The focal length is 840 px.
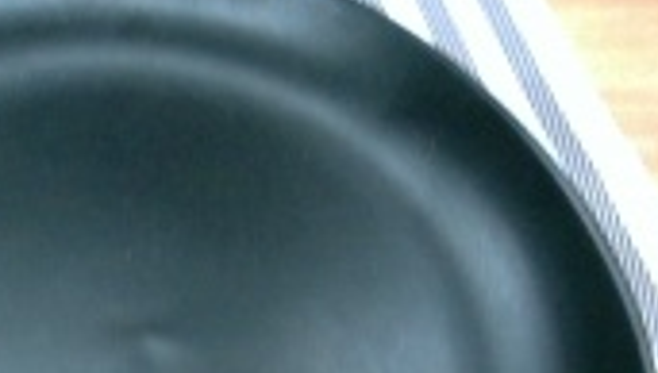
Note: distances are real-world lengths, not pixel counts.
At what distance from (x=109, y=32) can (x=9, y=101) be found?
33 millimetres

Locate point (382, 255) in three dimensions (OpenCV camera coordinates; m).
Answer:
(0.012, 0.017, 0.202)

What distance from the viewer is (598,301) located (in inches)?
7.62

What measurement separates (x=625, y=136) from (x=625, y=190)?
22mm

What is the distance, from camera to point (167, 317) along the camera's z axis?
0.582 feet

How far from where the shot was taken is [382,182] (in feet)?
0.704

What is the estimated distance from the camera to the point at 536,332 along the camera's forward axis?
0.637ft

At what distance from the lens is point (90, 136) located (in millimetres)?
198

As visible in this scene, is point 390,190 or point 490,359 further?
point 390,190

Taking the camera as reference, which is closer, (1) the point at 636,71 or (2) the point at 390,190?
(2) the point at 390,190

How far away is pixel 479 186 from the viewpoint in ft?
0.703

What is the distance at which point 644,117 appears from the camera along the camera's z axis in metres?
0.280

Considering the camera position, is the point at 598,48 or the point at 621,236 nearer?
the point at 621,236

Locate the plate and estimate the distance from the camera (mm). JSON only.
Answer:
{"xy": [163, 328], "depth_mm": 175}

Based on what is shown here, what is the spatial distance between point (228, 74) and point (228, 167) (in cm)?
2.9

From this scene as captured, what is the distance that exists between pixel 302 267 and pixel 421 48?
68 millimetres

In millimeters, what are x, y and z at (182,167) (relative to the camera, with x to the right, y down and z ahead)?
(-36, -5, 201)

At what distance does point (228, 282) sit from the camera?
187 mm
